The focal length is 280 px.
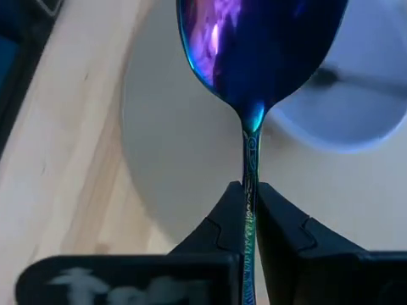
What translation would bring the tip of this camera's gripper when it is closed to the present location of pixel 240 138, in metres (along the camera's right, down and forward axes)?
(0.017, -0.032, 0.170)

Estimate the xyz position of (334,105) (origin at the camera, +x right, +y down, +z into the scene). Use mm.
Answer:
(128, -46, 259)

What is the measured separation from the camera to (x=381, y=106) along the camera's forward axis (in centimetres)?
22.8

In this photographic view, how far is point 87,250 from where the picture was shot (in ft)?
0.865

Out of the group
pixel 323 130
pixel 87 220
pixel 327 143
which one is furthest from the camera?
pixel 87 220

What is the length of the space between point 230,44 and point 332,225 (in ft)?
0.818

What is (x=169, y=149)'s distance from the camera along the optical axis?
10.69 inches

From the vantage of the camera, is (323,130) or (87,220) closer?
(323,130)

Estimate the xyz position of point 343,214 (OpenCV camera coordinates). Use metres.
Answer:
(0.149, 0.066, 0.282)

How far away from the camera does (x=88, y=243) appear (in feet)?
0.866

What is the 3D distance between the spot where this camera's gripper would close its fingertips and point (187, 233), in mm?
176

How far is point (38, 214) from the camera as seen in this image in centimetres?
26.2

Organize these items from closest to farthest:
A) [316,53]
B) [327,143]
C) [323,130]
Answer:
[316,53]
[327,143]
[323,130]

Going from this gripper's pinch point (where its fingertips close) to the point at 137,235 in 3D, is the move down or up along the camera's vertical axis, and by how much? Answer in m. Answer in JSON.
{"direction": "down", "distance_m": 0.060}

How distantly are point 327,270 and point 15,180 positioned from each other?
28.8 cm

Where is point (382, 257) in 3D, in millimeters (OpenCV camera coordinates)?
(24, 14, 35)

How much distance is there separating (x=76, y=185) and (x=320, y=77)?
25.7 centimetres

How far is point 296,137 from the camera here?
0.661 feet

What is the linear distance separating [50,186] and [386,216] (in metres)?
0.342

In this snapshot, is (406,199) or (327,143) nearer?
(327,143)

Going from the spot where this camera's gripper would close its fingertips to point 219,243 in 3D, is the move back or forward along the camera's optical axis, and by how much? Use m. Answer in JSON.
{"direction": "back", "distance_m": 0.045}

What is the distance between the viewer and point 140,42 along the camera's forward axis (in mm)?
276

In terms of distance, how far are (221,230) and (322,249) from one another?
0.077ft

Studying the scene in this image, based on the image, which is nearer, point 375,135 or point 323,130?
point 375,135

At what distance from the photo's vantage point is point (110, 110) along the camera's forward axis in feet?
0.893

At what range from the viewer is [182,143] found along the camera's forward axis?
0.273 metres

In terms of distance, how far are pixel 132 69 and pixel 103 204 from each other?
0.132 m
